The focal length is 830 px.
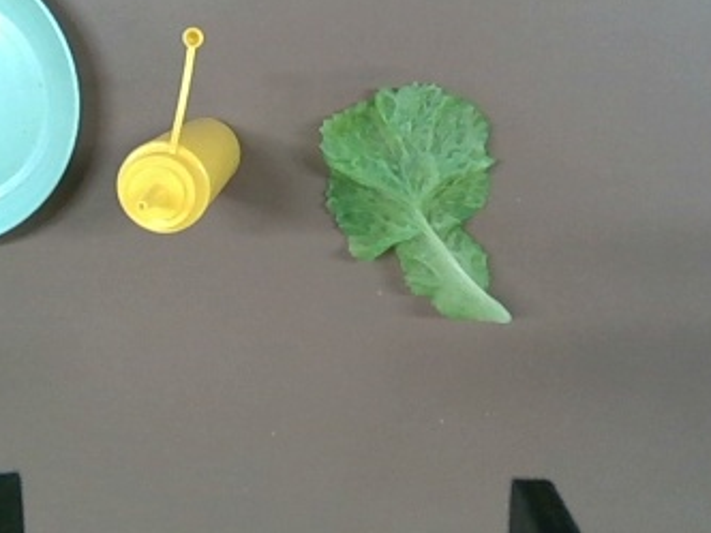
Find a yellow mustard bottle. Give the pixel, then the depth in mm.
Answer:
[176,183], 405 mm

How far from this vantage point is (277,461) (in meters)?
0.61

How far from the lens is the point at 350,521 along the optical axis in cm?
62.5

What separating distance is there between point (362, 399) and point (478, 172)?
7.15 inches

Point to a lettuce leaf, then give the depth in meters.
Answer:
(414, 195), 0.540 meters

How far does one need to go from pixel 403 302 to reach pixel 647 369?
0.18 metres

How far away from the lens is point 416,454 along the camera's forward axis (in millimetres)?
613

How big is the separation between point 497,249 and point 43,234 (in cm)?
31.3

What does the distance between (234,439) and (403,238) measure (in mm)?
195

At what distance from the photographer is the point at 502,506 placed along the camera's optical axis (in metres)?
0.62

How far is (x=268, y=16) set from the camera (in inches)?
20.87

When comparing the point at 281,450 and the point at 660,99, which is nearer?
the point at 660,99

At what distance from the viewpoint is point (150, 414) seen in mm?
601

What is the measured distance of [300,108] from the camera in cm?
54.7

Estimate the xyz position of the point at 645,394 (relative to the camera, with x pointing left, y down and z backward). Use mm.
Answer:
(-206, 90, -604)

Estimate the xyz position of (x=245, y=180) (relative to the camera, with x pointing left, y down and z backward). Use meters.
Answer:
(0.075, -0.058, -0.558)

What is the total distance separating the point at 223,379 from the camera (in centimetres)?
59.5

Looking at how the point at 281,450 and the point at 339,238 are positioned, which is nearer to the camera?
the point at 339,238
